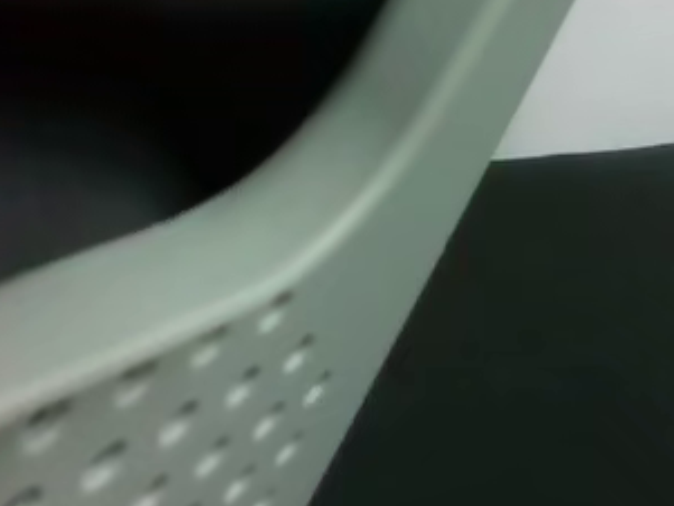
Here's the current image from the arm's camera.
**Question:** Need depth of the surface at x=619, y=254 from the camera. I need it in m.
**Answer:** approximately 0.527 m

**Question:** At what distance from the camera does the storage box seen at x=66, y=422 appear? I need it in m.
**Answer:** approximately 0.117 m

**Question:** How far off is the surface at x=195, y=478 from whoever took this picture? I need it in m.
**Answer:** approximately 0.150 m

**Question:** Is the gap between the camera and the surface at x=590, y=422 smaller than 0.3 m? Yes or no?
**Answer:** no

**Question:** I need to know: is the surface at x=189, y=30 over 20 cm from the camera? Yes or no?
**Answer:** no

